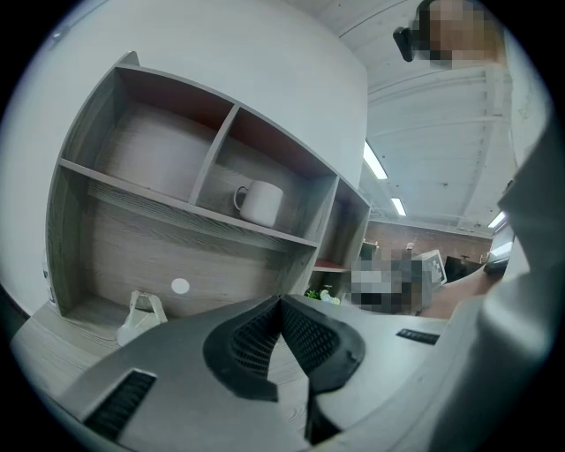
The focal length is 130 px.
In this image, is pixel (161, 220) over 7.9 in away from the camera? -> Yes.
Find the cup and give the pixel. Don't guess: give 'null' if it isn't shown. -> (261, 201)
